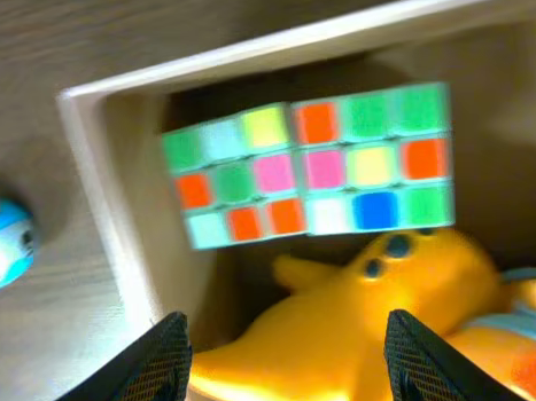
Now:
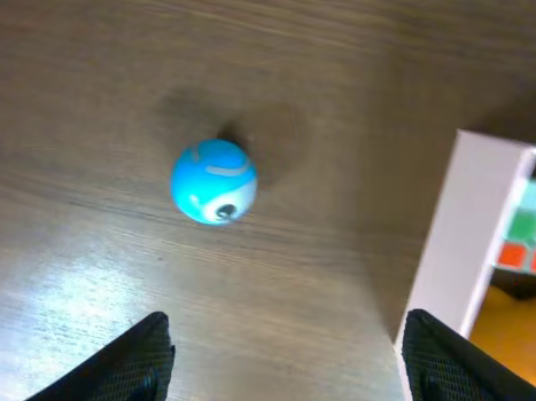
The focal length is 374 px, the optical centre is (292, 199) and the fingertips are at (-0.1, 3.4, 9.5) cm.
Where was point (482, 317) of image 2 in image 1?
[286, 305]
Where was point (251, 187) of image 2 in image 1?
[10, 237]
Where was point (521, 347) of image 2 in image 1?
[320, 335]
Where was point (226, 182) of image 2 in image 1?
out of view
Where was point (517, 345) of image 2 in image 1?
[318, 333]
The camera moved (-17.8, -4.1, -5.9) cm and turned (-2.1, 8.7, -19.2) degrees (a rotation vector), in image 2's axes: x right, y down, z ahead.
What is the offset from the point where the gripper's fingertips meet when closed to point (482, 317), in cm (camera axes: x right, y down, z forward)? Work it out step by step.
In image 1: (286, 305)
Lens distortion: small
With the camera's turn undone = (286, 305) rotated by (2.1, -8.7, 19.2) degrees = (197, 275)
Disparity in x = 197 - 482 = -285 px
Pixels from centre = 197 - 292 = -95 px
Depth = (focal length * move right - pixels from centre * move ahead) / disparity = (374 * (-17.8) - (-95) * (-5.9)) / (-285) = (-6657.2 - 560.5) / (-285) = -7217.7 / (-285) = 25.3 cm
Right of the camera ~ 13.0 cm
Down from the camera ~ 8.1 cm
Offset = (right, down, depth) - fingertips = (13.0, 8.1, 25.3) - (-0.1, 3.4, 9.5) = (13.1, 4.7, 15.8) cm
Would the fingertips close on that exact spot? no
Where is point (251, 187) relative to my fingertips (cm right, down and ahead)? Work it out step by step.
In image 1: (10, 237)
Lens distortion: small
With the camera's turn undone = (10, 237) rotated by (2.1, -8.7, 19.2) degrees = (-85, 109)
Disparity in x = -85 - 251 = -336 px
Pixels from centre = -85 - 292 = -377 px
Depth = (focal length * move right - pixels from centre * move ahead) / disparity = (374 * (-17.8) - (-377) * (-5.9)) / (-336) = (-6657.2 - 2224.3) / (-336) = -8881.5 / (-336) = 26.4 cm
Right of the camera = (x - centre x) * depth / focal length = (251 - 292) * 26.4 / 374 = -2.9 cm
Down from the camera = (y - centre y) * depth / focal length = (187 - 199) * 26.4 / 374 = -0.8 cm
Offset = (right, down, depth) - fingertips = (-2.9, -0.8, 26.4) - (-0.1, 3.4, 9.5) = (-2.8, -4.2, 16.9) cm
Would the fingertips close on that exact spot? no
